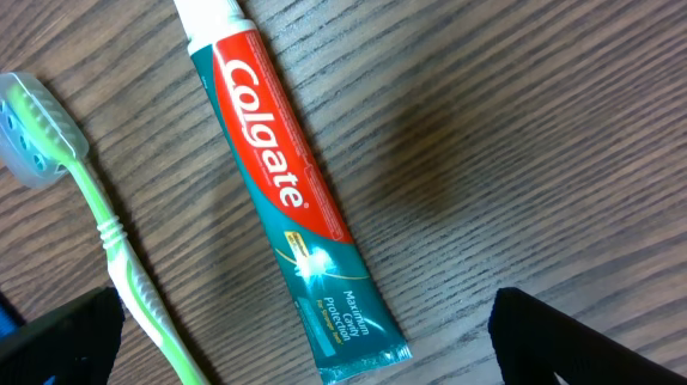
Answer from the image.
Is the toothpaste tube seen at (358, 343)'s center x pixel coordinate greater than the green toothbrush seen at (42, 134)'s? yes
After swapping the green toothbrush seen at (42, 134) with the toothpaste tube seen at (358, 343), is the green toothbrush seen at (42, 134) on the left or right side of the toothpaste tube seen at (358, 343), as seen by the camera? right
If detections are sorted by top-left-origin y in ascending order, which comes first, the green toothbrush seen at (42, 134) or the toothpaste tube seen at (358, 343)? the green toothbrush
